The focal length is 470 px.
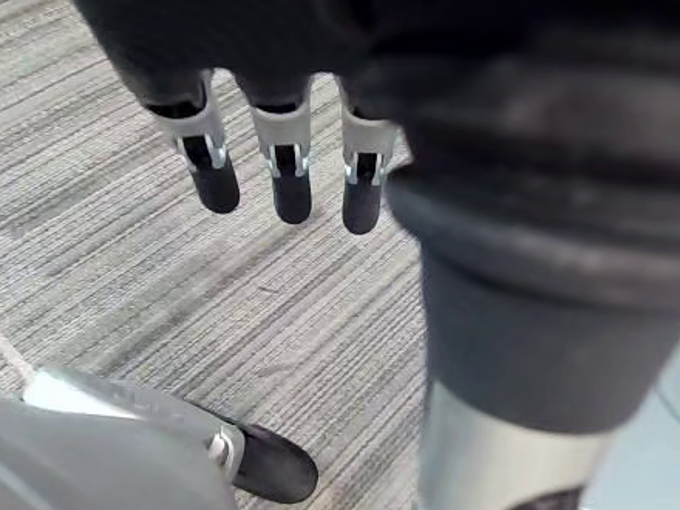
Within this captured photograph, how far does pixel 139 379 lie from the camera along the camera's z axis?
51.0 centimetres

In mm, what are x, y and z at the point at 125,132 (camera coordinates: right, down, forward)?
(-268, -152, 608)

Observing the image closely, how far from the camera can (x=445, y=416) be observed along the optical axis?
67mm

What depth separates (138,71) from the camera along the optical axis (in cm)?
8.7

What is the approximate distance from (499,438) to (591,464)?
0.019 metres

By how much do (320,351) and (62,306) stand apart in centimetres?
29.5

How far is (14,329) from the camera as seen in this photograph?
0.497 meters

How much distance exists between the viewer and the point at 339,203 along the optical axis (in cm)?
65.2

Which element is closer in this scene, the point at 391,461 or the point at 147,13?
the point at 147,13

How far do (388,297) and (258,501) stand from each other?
0.298m

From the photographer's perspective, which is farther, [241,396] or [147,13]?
[241,396]

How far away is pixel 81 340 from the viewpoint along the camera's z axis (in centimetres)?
50.9

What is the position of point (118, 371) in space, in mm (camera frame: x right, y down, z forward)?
(-245, 129, 508)

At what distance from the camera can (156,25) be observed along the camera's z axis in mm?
71

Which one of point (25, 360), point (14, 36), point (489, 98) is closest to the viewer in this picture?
point (489, 98)

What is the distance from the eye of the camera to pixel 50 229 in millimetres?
542

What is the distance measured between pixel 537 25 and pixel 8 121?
683 millimetres

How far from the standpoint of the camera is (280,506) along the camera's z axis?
0.503m

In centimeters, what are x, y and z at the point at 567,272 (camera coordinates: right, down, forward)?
(2.5, 0.2, 5.0)

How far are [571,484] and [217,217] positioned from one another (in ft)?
1.874

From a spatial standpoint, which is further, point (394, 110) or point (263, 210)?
point (263, 210)

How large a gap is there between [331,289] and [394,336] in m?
0.105

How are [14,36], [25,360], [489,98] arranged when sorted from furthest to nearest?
[14,36] > [25,360] > [489,98]
